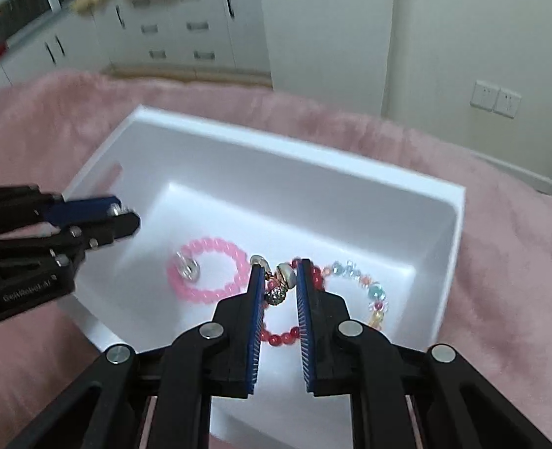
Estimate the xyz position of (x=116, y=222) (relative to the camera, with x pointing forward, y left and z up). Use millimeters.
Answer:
(170, 99, -1)

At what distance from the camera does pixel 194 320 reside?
246mm

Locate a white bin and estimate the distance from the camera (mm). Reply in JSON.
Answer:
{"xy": [380, 182], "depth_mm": 179}

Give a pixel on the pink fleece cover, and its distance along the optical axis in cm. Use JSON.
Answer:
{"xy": [527, 260], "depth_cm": 21.9}

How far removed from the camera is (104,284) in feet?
0.882

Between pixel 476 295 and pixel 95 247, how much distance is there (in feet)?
0.953

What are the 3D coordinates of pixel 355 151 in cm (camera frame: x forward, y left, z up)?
(31.2, -8.6, 7.8)

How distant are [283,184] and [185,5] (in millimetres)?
1386

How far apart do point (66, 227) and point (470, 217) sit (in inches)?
13.12

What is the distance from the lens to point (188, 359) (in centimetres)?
6.6

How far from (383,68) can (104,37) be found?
1758 millimetres

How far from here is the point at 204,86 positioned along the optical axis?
0.438 meters

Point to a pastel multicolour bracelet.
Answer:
[370, 290]

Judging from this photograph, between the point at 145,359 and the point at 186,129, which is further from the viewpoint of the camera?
the point at 186,129

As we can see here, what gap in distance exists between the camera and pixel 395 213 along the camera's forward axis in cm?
19.6

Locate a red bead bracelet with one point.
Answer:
[284, 337]

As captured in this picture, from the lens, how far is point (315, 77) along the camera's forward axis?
868 millimetres

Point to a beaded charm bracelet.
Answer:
[277,285]

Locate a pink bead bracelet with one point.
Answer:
(208, 266)

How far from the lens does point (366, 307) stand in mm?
233

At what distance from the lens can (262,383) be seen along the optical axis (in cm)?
21.2

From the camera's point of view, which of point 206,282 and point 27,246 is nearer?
point 27,246
